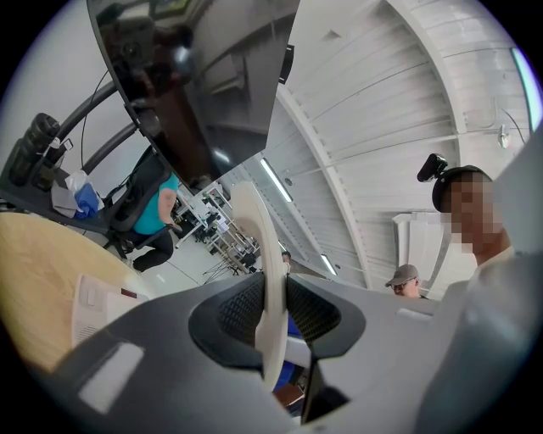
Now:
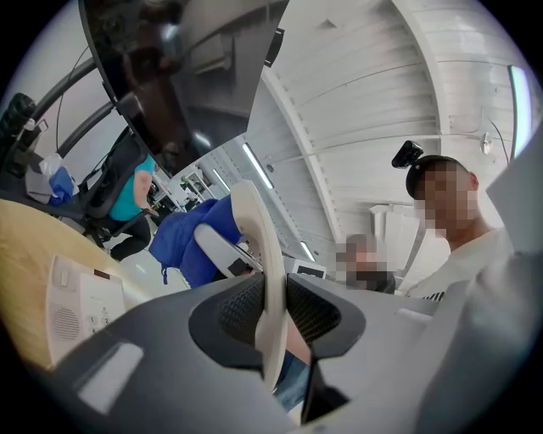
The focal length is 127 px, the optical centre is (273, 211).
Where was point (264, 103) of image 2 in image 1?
[279, 119]
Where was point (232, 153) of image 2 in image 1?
[251, 168]
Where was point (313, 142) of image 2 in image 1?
[330, 154]
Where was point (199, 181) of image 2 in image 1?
[219, 196]
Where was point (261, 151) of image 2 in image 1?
[279, 165]
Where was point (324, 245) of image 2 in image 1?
[345, 258]
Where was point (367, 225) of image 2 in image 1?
[391, 236]
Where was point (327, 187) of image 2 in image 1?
[347, 198]
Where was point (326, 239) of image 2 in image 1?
[347, 251]
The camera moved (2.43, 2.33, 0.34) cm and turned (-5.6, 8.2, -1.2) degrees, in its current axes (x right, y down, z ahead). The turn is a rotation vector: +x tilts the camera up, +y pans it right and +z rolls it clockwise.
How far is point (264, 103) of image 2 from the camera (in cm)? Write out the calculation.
Same point in image 1: (279, 119)
Lens distortion: too large to triangulate
Depth ≈ 192.3 cm
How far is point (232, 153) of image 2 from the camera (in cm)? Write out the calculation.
Same point in image 1: (251, 168)
Lens distortion: too large to triangulate
Depth ≈ 373.4 cm
